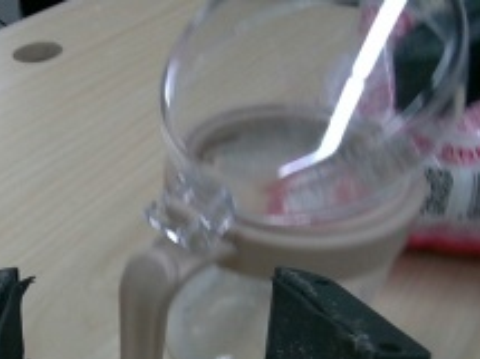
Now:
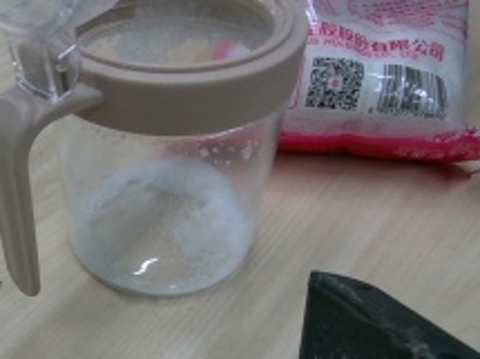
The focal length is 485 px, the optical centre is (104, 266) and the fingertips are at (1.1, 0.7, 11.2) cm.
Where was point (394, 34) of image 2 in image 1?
[479, 141]
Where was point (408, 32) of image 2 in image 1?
out of view
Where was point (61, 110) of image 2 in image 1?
[202, 264]
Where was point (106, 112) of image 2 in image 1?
[239, 262]
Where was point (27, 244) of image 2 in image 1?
out of view
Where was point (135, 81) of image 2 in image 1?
[269, 241]
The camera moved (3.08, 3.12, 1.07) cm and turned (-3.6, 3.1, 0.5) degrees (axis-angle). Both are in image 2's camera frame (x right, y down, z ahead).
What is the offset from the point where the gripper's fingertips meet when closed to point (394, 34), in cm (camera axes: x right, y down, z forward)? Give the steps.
Match in image 1: (479, 141)
Lens distortion: small
With the camera's turn undone = (479, 141) rotated by (3.6, -3.1, -0.5) degrees = (444, 110)
Shift in y = 110 - 34 = 76 px
Pixels from centre = 110 - 266 = -156 px
Depth = (focal length × move down - pixels from centre × move ahead) / shift = (485 × 3.12 - (-156) × 1.07) / 76 = (1513.2 - (-166.92)) / 76 = 1680.12 / 76 = 22.1 cm
Right of the camera ≈ 13.3 cm
Down from the camera ≈ -10.7 cm
From the fingertips = (right, down, depth) - fingertips = (13.3, -10.7, 22.1) - (1.1, 0.7, 11.2) = (12.2, -11.4, 10.9) cm
Between the fingers? no
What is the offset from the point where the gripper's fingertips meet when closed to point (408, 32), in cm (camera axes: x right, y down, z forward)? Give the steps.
Match in image 1: out of view, so can't triangulate
Depth by eye ≈ 21.9 cm
Right of the camera ≈ 13.9 cm
Down from the camera ≈ -10.7 cm
From the fingertips = (right, down, depth) - fingertips = (13.9, -10.7, 21.9) - (1.1, 0.7, 11.2) = (12.8, -11.4, 10.7) cm
Between the fingers? no
